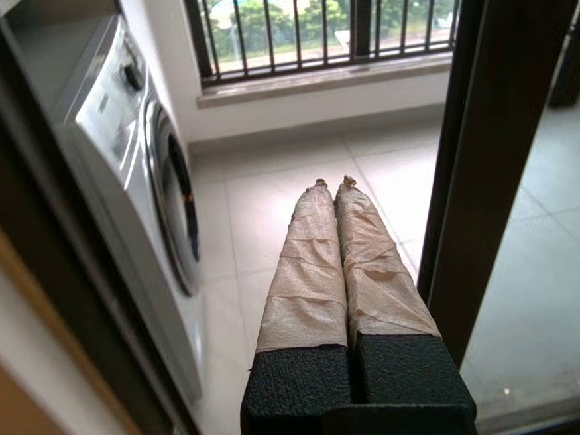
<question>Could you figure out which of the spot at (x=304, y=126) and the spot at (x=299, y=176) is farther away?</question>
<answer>The spot at (x=304, y=126)</answer>
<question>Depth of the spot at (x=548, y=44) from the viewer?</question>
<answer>37 centimeters</answer>
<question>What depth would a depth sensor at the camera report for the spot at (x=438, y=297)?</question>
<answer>59 centimeters</answer>
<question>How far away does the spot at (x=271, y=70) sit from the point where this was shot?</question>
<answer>243 centimeters</answer>
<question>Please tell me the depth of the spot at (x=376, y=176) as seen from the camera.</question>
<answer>211 centimeters</answer>
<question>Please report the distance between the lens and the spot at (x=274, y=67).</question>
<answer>242 centimeters</answer>
